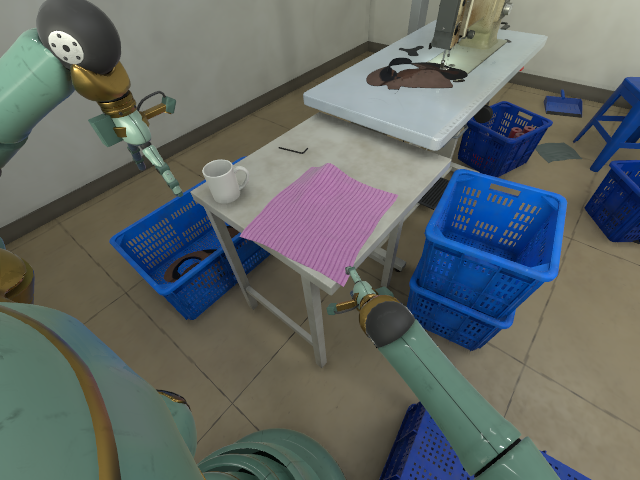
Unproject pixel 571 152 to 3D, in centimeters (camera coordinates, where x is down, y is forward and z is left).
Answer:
(-58.5, 207.0, -168.1)

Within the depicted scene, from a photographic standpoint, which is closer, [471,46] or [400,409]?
[400,409]

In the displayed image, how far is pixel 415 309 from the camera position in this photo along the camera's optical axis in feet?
4.083

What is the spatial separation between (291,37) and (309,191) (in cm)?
238.5

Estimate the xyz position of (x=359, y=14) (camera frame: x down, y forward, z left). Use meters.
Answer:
(-2.281, 3.134, -0.400)

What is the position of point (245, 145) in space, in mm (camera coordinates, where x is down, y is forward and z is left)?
(-713, 2338, 562)

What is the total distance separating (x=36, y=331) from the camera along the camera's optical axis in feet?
0.505

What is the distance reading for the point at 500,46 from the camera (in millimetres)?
1344

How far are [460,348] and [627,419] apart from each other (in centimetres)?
55.4

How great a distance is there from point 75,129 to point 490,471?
2324mm

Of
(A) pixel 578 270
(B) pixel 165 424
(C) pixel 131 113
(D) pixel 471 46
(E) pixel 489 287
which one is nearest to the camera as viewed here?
(B) pixel 165 424

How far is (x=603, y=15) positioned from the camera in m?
2.194

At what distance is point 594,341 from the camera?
4.089 ft

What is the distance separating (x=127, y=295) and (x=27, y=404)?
5.372ft

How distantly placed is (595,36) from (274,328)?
120.59 inches

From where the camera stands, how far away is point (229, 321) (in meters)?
1.388

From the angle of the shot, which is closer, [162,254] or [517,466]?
[517,466]

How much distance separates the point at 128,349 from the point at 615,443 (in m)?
1.834

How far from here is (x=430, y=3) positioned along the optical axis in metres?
2.832

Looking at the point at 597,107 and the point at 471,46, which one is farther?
the point at 597,107

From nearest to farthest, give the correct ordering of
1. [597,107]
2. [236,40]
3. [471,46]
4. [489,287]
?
[489,287], [471,46], [236,40], [597,107]

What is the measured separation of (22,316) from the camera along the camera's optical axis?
16.4cm

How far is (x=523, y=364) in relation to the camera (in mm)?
1203
